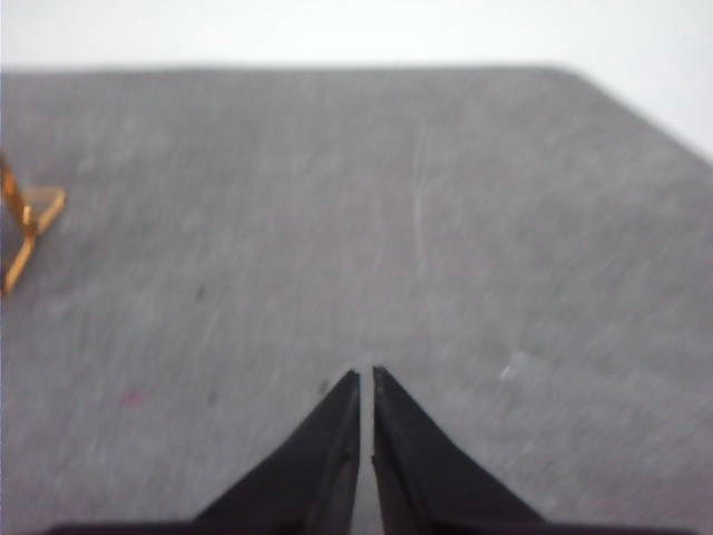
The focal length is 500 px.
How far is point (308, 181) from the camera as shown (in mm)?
414

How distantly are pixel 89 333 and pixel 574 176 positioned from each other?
0.38m

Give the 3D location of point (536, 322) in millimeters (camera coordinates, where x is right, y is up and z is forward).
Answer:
(98, -32, 290)

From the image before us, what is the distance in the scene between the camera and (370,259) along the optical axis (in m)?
0.33

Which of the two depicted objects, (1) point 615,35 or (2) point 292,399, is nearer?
(2) point 292,399

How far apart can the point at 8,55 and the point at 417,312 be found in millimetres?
629

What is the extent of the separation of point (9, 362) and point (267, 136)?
0.971ft

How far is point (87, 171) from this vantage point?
414 mm

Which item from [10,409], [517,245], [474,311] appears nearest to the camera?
[10,409]

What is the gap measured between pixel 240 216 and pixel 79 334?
13.6 cm

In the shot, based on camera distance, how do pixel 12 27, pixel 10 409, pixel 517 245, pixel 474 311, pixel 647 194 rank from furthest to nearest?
pixel 12 27 > pixel 647 194 > pixel 517 245 > pixel 474 311 > pixel 10 409

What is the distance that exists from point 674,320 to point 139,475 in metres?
0.29

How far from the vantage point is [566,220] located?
1.243ft

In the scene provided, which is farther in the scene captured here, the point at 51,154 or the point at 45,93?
the point at 45,93

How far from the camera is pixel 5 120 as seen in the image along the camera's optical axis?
48.7cm

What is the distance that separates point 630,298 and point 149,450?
0.28 meters

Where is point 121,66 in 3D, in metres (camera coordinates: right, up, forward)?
(-0.302, 0.247, 0.627)

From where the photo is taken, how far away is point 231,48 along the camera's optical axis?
0.63 metres

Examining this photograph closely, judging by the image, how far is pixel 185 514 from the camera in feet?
0.65

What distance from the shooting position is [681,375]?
262 mm

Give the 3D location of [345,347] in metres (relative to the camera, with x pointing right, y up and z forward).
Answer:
(-0.011, -0.044, 0.271)

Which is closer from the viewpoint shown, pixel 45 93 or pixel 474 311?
pixel 474 311

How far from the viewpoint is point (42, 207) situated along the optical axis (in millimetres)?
366
